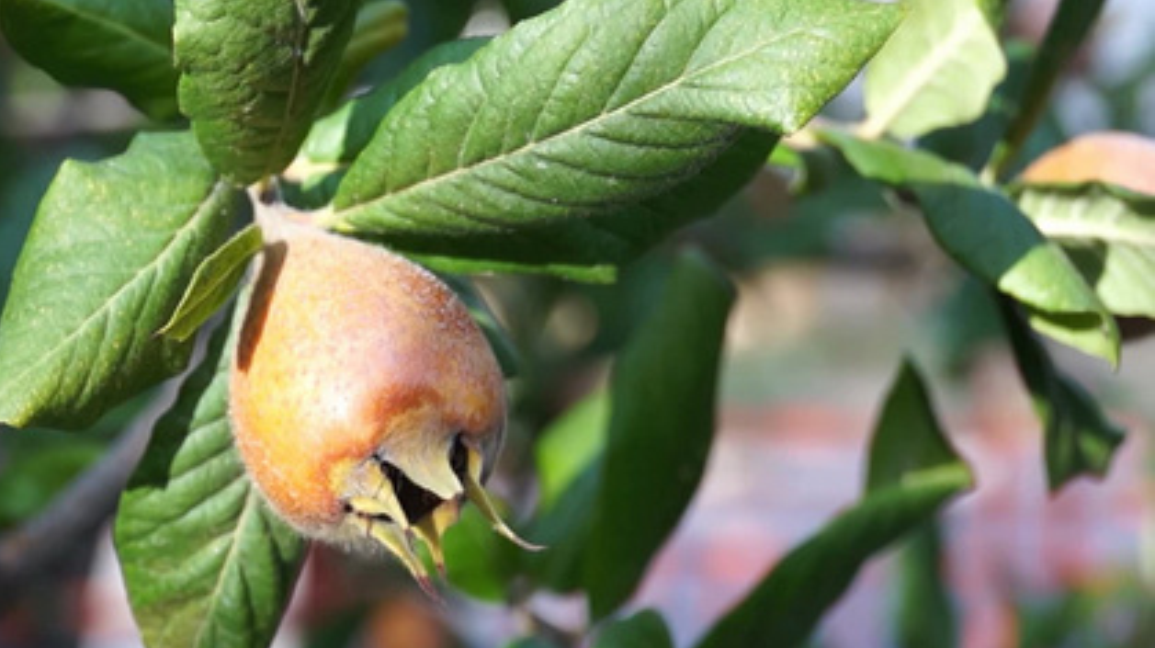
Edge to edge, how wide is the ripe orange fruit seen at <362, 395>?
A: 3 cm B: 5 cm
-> A
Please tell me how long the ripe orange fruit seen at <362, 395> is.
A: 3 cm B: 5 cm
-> B
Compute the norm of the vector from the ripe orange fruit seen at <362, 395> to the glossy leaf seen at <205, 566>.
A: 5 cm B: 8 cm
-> A
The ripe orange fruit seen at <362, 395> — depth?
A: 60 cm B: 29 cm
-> B
